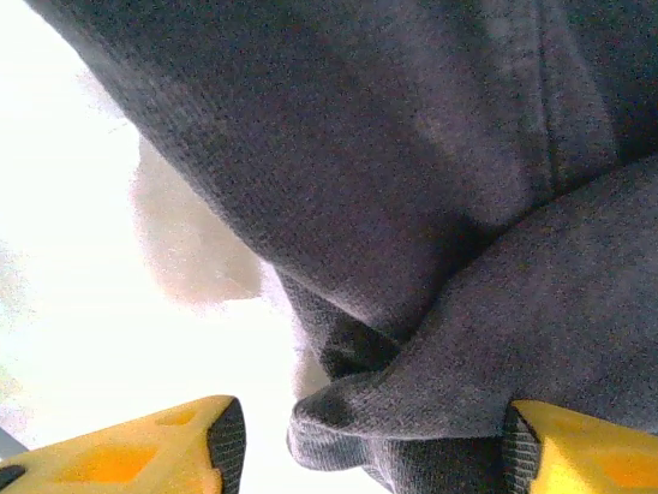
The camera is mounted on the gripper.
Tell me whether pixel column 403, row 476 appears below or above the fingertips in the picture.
below
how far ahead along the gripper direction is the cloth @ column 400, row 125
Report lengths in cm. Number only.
0.9
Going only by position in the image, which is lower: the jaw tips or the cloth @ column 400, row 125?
the jaw tips
